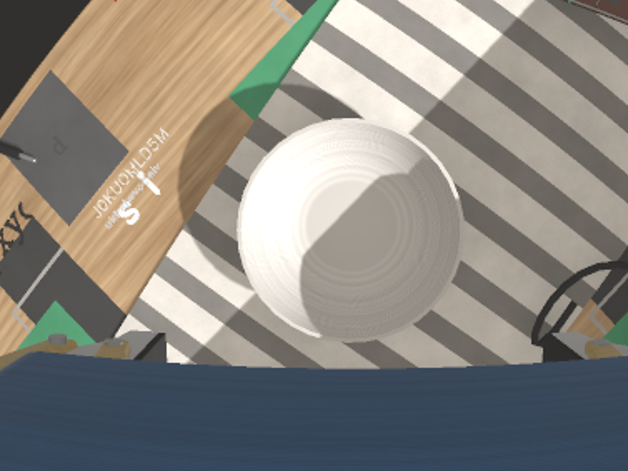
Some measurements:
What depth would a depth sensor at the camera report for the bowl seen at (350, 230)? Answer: ~43.7 cm.
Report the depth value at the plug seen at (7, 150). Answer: ~44.9 cm.
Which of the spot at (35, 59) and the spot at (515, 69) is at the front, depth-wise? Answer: The spot at (515, 69).
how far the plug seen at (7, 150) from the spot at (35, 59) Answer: ~46.1 cm.
